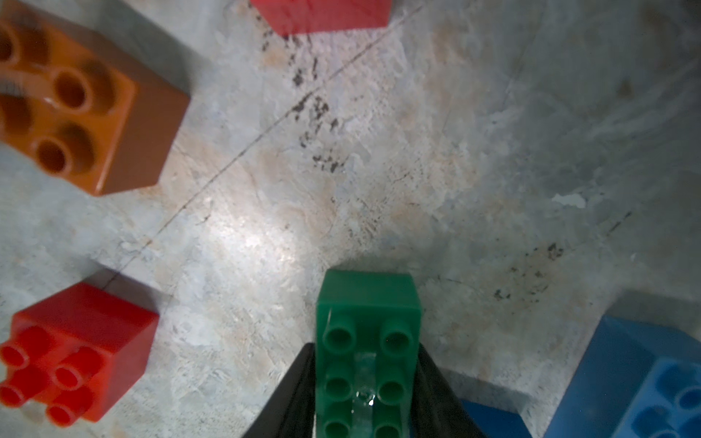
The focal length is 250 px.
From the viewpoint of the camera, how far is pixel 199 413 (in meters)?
0.11

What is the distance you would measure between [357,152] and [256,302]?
0.07m

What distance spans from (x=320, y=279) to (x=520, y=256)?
0.07 meters

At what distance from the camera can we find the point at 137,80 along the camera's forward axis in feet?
0.20

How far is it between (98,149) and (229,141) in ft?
0.10

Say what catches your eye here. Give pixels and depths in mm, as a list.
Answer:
- blue bricks [644,379]: 78 mm

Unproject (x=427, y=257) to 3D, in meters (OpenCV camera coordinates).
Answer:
(0.027, 0.014, 0.091)

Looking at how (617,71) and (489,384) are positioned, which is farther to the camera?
(489,384)

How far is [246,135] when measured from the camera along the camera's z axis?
8.0 centimetres

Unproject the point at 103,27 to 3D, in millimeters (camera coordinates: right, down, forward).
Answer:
(-75, -52, 73)

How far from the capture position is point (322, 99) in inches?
3.05

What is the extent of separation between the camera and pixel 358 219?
0.09 m

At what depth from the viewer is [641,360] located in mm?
79

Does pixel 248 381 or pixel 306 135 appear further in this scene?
pixel 248 381

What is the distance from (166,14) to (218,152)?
0.04m

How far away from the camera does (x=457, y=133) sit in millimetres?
80

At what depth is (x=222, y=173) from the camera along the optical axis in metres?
0.08

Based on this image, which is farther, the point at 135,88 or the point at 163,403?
the point at 163,403
